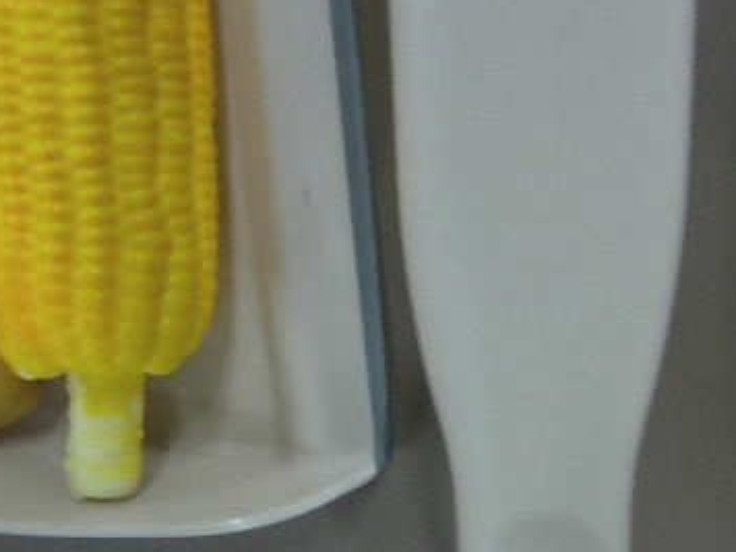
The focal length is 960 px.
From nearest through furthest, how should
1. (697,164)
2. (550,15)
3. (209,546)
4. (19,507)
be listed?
(550,15)
(697,164)
(19,507)
(209,546)

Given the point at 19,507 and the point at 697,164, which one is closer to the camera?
the point at 697,164

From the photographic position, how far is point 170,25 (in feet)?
0.672

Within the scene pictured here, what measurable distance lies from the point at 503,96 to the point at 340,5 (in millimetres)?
104

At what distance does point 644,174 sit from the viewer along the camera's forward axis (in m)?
0.114

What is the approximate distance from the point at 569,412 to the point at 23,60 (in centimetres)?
13.7

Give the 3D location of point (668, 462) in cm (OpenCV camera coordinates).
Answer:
(6.6, 4.1, 20.3)

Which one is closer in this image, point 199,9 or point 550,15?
point 550,15

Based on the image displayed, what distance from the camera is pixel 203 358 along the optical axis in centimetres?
23.8

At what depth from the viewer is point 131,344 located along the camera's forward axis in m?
0.206

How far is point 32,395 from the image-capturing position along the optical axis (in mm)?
233

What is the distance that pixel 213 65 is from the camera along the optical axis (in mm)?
221

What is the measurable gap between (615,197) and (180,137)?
117 mm

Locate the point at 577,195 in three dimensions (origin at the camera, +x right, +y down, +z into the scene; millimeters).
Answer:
(26, -10, 115)

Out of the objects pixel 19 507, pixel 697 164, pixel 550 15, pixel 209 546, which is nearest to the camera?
pixel 550 15

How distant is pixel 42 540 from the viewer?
27.4 centimetres

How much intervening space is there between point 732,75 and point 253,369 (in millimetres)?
127

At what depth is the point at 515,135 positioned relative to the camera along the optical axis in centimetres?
11.6

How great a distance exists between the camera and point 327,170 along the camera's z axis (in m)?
0.218

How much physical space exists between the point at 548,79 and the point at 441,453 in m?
0.128

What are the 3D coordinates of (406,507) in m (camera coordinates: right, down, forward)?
(0.009, 0.056, 0.229)

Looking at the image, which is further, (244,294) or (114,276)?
(244,294)
